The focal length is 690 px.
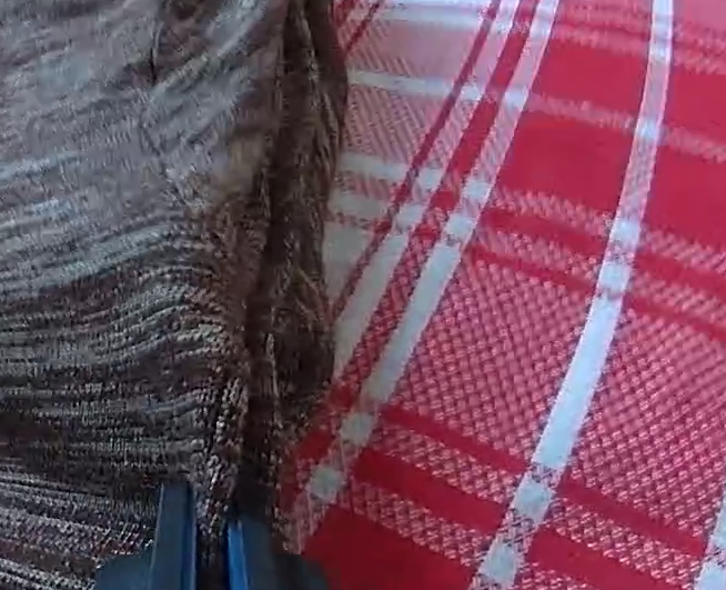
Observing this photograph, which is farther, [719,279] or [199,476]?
[719,279]

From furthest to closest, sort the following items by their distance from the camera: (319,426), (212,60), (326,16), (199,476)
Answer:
(326,16)
(212,60)
(319,426)
(199,476)

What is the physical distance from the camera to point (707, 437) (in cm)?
12.0

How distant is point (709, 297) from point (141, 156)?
0.14 meters

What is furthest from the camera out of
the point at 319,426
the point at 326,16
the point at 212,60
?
the point at 326,16

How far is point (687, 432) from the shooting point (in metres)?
0.12

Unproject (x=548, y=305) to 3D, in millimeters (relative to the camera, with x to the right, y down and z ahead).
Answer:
(41, 2, 144)

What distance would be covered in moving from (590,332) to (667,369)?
1.9 cm

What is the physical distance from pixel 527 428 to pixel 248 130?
93mm

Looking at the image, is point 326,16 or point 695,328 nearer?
point 695,328

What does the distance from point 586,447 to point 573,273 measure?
40mm

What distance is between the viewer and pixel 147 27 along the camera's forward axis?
19.5 cm

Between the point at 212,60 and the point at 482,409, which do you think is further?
the point at 212,60

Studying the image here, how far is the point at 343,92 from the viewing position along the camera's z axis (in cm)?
19.7

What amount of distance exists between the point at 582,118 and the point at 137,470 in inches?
5.59

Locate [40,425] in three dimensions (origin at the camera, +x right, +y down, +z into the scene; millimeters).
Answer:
(-65, 27, 125)

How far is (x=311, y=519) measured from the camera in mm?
127

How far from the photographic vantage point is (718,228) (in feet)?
0.48

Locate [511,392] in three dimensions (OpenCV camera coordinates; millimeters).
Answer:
(30, 19, 134)

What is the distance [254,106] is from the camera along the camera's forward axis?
164mm

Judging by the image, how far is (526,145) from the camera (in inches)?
6.83

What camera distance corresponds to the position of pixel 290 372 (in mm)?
139

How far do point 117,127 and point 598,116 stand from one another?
13.0 centimetres
